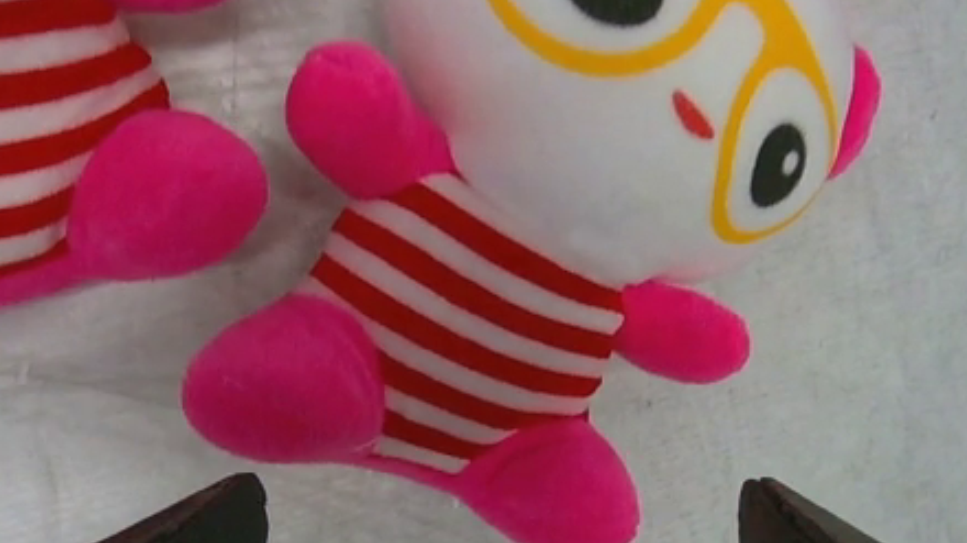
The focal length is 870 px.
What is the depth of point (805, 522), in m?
0.117
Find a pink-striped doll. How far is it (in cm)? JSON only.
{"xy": [18, 163], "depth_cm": 16.5}
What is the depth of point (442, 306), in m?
0.192
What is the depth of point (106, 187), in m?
0.173
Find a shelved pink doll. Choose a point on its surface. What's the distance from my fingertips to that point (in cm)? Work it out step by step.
Where the fingertips would meet: at (504, 494), depth ≈ 14.9 cm
Shelved pink doll: at (629, 86), depth ≈ 17.8 cm
Forward = object depth - fingertip depth = 17.8 - 14.9 = 2.9 cm
Right of the fingertips ≈ 2.5 cm
Down from the fingertips ≈ -8.1 cm
Total distance = √(forward² + right² + down²) = √(2.9² + 2.5² + (-8.1)²) = 9.0 cm
